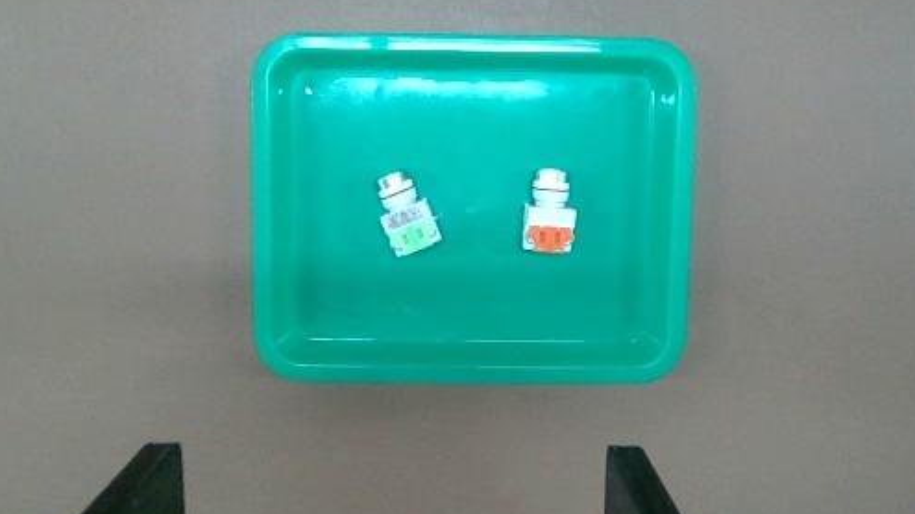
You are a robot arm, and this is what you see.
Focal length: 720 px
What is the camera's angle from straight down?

around 10°

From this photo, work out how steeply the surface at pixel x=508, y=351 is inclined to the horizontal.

around 64°

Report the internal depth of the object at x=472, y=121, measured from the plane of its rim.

around 29 millimetres

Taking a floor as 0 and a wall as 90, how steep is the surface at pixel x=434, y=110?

around 0°

